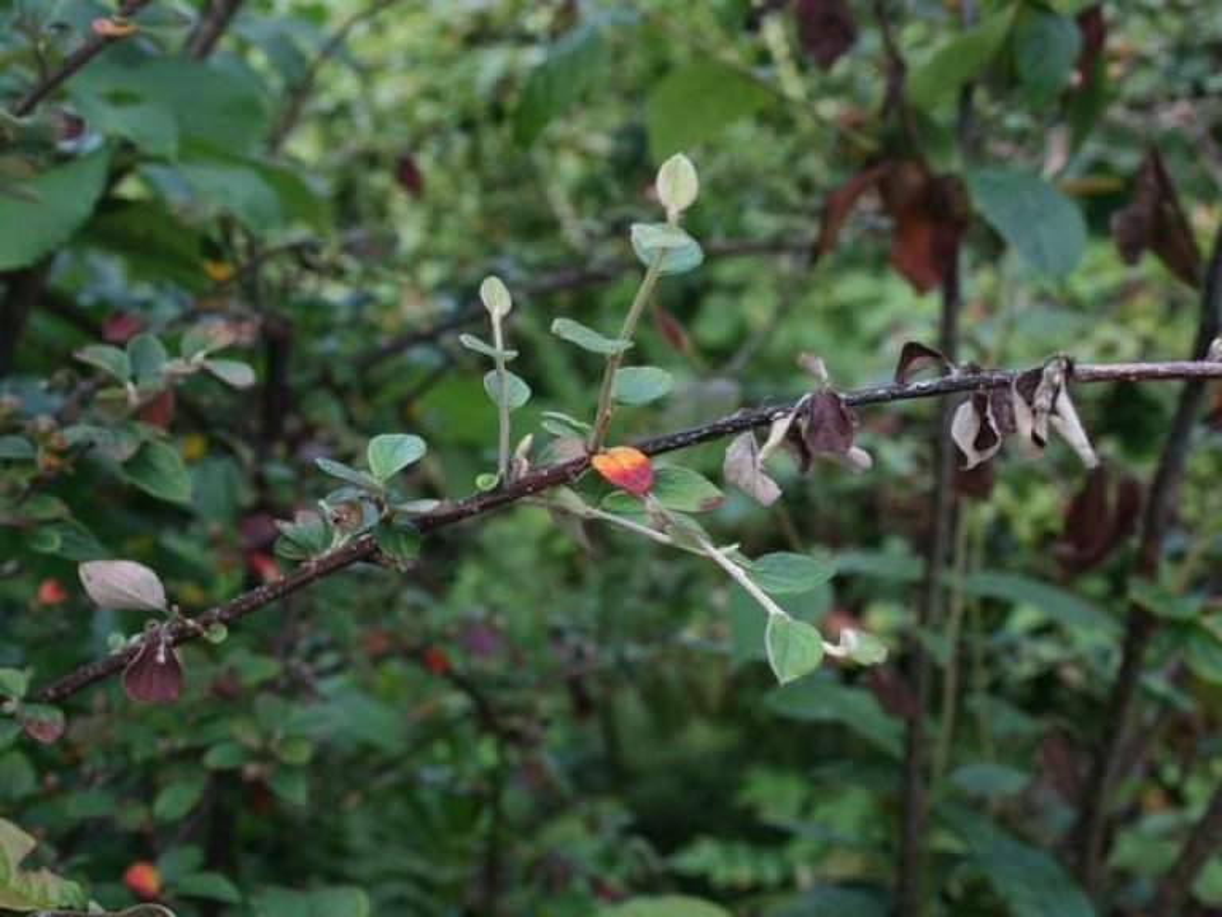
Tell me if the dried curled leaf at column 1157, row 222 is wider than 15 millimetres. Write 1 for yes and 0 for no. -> 1
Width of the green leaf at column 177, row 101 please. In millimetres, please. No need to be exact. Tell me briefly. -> About 41 millimetres.
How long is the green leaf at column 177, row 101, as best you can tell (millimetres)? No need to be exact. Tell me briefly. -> About 82 millimetres.
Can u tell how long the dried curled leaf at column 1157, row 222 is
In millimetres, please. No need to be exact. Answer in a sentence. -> It comes to about 58 millimetres.
